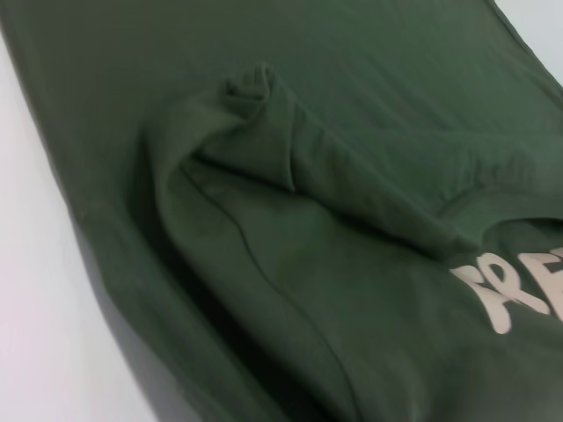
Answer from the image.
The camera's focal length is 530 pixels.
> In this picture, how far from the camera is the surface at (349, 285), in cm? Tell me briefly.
Roughly 26.4 centimeters from the viewpoint.
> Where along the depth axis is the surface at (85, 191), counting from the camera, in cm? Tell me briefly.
It's roughly 23.2 centimeters from the lens.
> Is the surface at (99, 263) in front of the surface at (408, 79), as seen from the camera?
Yes.
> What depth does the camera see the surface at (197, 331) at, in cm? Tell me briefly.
I'd estimate 21.7 centimeters.
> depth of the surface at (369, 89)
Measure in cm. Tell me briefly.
Looks like 38.2 centimeters.
